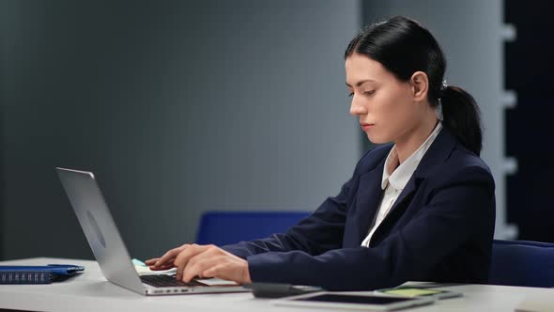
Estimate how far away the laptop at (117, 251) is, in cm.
302.0
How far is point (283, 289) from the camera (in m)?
2.893
